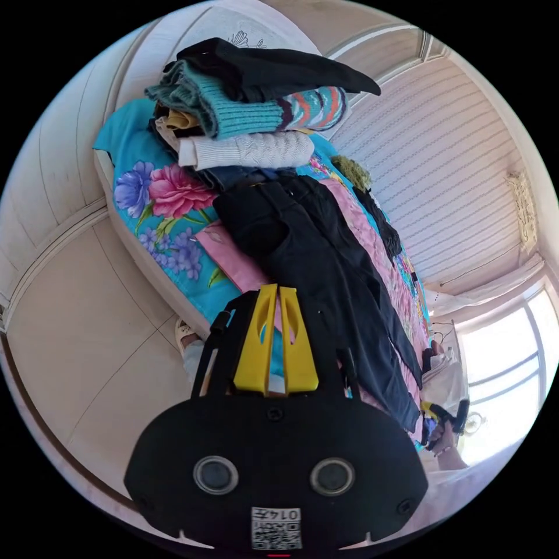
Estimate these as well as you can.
Can you tell me whether the black long pants near (315, 257) or the point at (405, 183) is closer to the camera?
The black long pants near (315, 257)
How far do you reckon the black long pants near (315, 257) is from the point at (405, 183) (centimetres)?
~268.1 cm
Please determine how far apart the point at (400, 379) and the point at (264, 204) are. (in centimetres)
~79.7 cm
Which is more close to camera, the point at (400, 379) or the point at (218, 268)?
The point at (218, 268)
